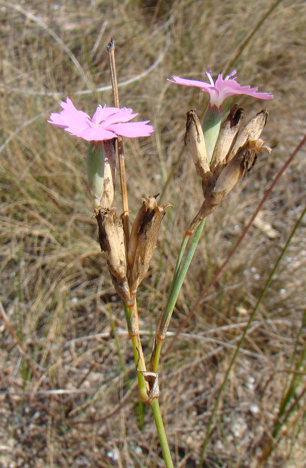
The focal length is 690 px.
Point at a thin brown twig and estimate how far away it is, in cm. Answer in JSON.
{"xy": [124, 185], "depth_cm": 15.3}
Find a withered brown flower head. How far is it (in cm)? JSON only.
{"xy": [224, 155], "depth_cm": 15.3}
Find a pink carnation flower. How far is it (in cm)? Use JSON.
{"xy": [100, 123], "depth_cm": 14.7}
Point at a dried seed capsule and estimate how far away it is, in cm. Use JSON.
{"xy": [143, 240], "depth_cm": 14.5}
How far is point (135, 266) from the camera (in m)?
0.147
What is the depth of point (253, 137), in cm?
14.6
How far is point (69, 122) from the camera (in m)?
0.142
